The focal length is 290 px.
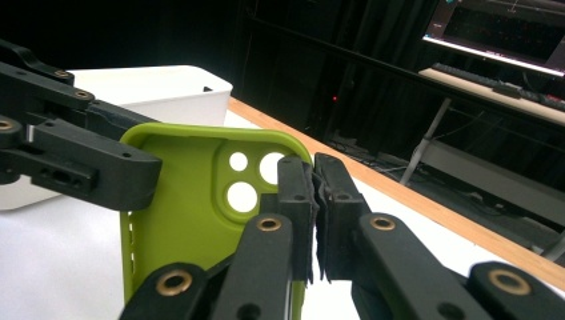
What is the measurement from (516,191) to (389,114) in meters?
0.85

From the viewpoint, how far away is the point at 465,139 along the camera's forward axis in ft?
5.65

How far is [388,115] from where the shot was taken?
202.1 cm

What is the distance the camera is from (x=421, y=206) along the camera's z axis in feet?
1.54

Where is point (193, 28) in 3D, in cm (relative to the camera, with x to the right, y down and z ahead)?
(-42.0, -62.6, 137.7)

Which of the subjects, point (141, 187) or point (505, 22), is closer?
point (141, 187)

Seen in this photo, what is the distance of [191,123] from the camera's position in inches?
14.59

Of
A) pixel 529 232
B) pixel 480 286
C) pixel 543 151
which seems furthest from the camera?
pixel 529 232

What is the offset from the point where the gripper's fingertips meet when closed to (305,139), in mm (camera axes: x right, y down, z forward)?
(39, -47, 470)

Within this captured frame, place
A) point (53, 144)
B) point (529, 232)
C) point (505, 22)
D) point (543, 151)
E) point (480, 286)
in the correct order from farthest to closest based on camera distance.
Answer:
1. point (529, 232)
2. point (543, 151)
3. point (505, 22)
4. point (53, 144)
5. point (480, 286)

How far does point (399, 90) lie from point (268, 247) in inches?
81.68

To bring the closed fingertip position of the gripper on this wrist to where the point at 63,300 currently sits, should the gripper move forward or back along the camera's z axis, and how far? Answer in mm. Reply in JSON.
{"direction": "forward", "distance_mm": 96}

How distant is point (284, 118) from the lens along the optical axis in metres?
1.73

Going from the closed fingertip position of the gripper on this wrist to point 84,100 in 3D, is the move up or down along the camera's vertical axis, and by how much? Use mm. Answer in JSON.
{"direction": "up", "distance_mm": 31}

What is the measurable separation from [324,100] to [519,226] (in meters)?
1.41

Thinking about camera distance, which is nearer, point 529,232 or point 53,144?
point 53,144

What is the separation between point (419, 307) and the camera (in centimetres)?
4.7

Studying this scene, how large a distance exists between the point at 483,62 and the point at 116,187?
181.1 cm

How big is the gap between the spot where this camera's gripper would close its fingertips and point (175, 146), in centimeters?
5.2

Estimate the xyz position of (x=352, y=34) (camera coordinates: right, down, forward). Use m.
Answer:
(0.367, -0.653, 1.499)

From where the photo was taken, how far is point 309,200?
0.256ft

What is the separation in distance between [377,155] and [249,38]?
125.1 centimetres

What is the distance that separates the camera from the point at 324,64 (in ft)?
5.05

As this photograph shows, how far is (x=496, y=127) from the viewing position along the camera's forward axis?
1.62 metres

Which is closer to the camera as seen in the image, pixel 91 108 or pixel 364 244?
pixel 364 244

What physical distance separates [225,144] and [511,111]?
1.12 metres

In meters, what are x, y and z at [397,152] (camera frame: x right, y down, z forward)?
(0.842, -0.051, 2.101)
